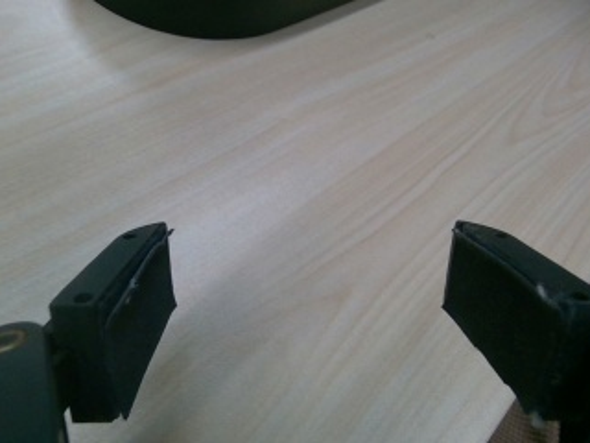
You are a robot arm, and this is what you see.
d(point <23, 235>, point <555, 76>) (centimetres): 31
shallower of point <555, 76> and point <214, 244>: point <214, 244>
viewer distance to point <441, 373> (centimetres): 15
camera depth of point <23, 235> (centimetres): 13
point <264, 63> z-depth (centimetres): 20
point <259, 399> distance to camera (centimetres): 13
